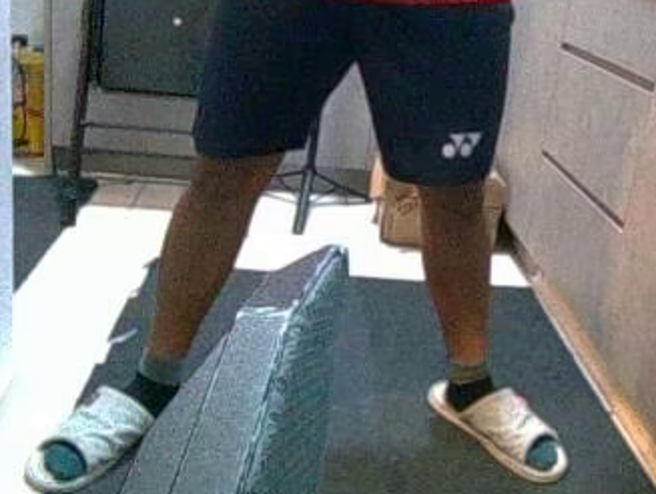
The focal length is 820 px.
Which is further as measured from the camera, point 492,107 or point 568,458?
point 568,458

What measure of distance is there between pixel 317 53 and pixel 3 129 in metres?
0.430

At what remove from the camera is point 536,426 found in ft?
4.163

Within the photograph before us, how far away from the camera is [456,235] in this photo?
120.8 centimetres

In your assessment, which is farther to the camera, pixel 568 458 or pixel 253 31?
pixel 568 458

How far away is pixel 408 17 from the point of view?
3.284ft

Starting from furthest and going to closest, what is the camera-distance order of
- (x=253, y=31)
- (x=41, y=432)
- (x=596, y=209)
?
(x=596, y=209) > (x=41, y=432) > (x=253, y=31)

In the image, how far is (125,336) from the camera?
1.531m

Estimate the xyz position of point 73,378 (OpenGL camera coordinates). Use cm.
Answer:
(-40.2, -20.6, -140.0)

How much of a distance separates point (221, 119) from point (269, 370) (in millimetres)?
1004

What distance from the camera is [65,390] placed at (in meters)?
1.364

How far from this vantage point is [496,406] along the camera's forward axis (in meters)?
1.293

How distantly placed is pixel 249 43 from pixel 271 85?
0.059 meters

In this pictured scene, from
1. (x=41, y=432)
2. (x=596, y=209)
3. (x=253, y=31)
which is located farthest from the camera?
(x=596, y=209)

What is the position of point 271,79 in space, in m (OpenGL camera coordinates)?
(-0.070, 0.213, -1.039)

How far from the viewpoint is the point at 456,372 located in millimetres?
1324

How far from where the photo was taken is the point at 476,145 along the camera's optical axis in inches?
43.07

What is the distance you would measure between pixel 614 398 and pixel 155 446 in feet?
4.717

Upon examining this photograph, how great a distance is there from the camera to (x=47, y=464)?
1158 millimetres

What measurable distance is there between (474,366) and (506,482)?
180 millimetres

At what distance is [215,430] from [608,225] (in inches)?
57.64

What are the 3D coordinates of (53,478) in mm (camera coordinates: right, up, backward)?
(-351, -297, -1150)

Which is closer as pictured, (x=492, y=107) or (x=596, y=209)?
(x=492, y=107)
